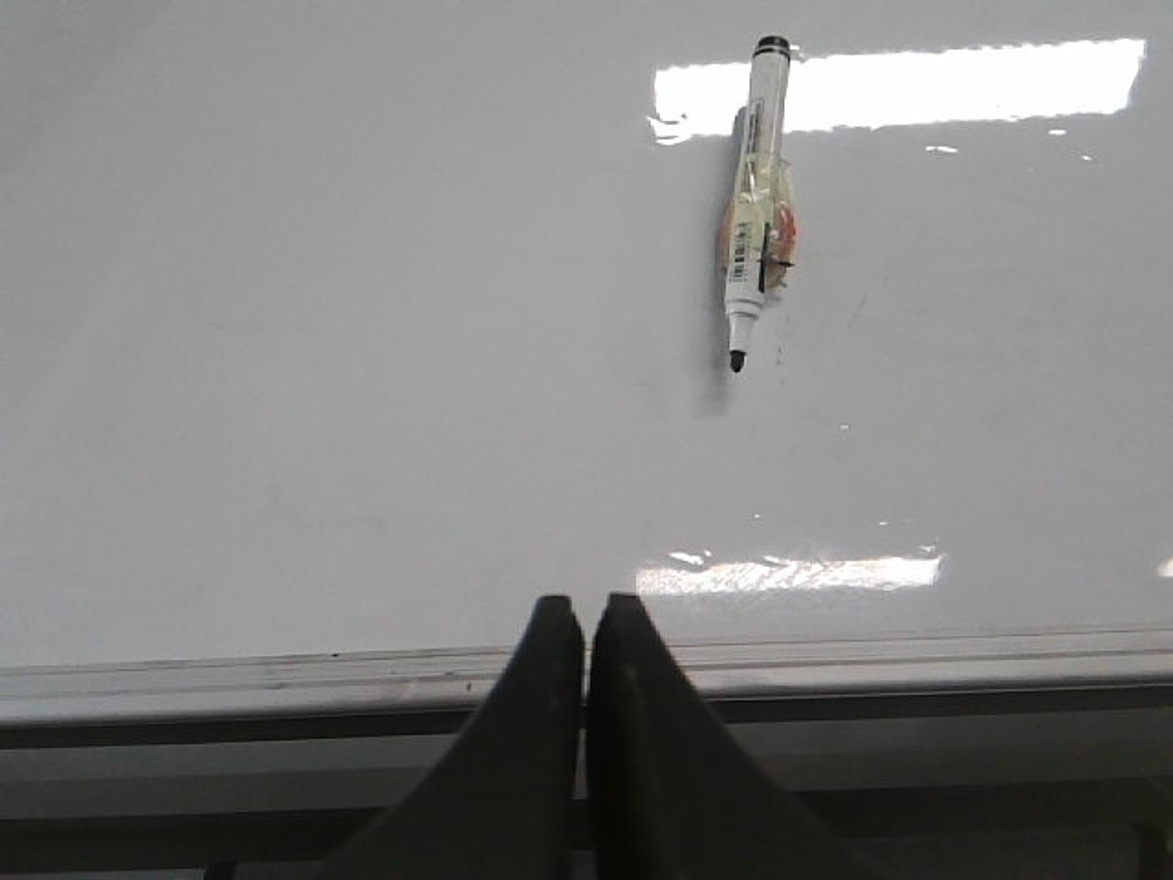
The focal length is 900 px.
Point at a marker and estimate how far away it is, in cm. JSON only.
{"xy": [759, 187], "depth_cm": 35.4}
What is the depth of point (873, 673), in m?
0.318
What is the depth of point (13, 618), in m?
0.324
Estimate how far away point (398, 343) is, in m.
0.355
